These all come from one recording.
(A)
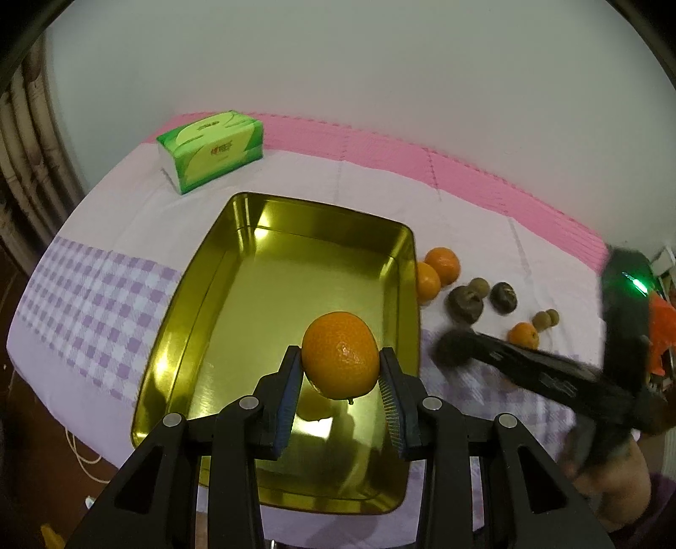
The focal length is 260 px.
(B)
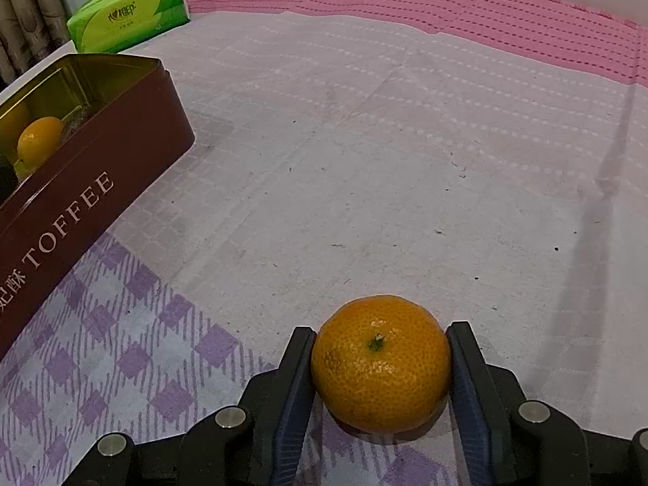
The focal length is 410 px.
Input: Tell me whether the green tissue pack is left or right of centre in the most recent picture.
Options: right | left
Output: left
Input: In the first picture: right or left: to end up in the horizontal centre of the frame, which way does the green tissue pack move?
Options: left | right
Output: right
